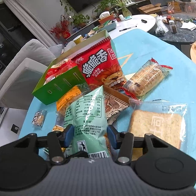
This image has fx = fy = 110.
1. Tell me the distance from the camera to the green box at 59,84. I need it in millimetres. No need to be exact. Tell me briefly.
Roughly 286 millimetres.
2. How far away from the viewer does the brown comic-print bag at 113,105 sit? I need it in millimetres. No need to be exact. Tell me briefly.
The depth is 182 millimetres.
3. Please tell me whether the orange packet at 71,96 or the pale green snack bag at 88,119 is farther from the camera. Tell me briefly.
I think the orange packet.
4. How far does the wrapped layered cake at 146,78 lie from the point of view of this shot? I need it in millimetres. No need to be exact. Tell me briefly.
About 175 millimetres from the camera.
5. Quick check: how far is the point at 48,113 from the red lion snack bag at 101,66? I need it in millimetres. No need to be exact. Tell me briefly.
Around 228 millimetres.
